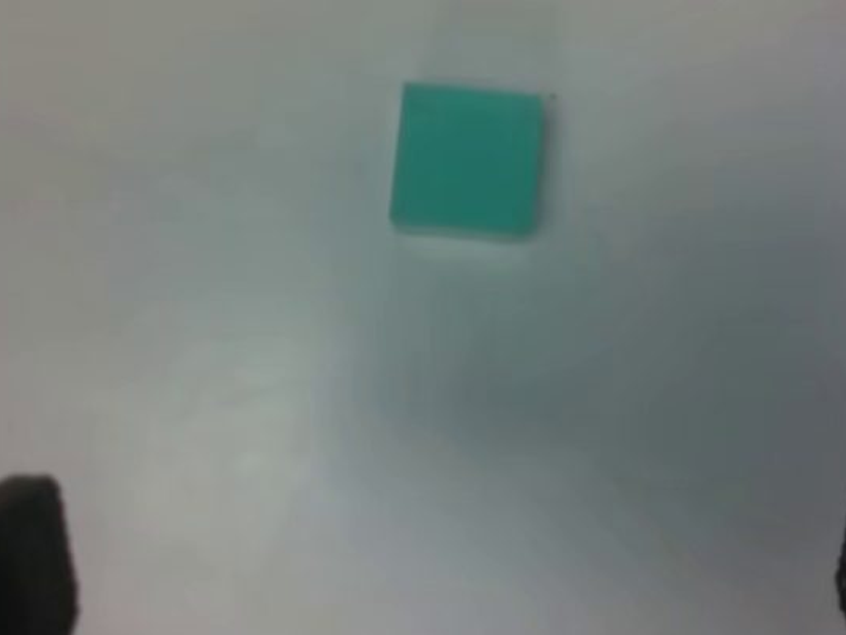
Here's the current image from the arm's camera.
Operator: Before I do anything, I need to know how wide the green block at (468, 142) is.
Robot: Approx. 4.1cm
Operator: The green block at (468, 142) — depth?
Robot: Approx. 27.3cm
